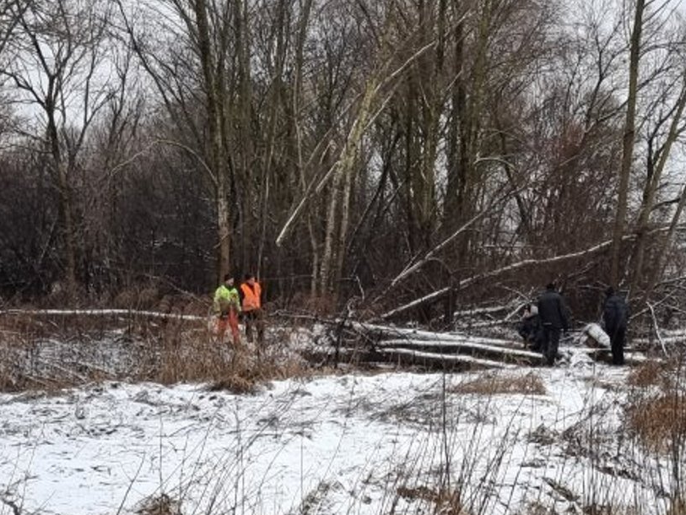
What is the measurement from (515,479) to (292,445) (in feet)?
8.14

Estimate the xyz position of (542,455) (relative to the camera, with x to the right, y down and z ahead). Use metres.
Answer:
(1.64, 1.63, 6.85)

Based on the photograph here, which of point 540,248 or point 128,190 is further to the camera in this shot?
point 128,190

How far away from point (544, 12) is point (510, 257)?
20.9 ft

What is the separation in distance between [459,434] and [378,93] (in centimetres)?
1313

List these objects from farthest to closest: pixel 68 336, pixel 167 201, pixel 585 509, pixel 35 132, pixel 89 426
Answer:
1. pixel 167 201
2. pixel 35 132
3. pixel 68 336
4. pixel 89 426
5. pixel 585 509

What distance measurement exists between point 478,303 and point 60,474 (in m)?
12.7

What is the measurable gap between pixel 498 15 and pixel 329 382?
12.4 meters

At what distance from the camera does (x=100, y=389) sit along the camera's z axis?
967 cm

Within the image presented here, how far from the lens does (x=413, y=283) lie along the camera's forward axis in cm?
1747

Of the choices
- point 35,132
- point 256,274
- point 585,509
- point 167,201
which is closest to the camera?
point 585,509

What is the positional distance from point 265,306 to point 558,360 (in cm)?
509

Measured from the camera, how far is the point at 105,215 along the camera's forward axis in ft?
76.8

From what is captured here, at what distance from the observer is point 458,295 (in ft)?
57.1

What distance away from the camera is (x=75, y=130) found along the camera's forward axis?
35.0 meters

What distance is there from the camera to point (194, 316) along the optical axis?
1310 centimetres

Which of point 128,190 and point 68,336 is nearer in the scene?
point 68,336

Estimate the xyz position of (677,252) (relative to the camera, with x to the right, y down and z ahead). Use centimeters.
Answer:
(753, -13, 1877)

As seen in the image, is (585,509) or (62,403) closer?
(585,509)

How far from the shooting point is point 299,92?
2340 centimetres

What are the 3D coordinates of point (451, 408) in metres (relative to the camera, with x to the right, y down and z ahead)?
(1.07, 1.50, 8.34)

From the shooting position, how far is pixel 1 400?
9023 mm

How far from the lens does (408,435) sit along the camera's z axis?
7.38 metres
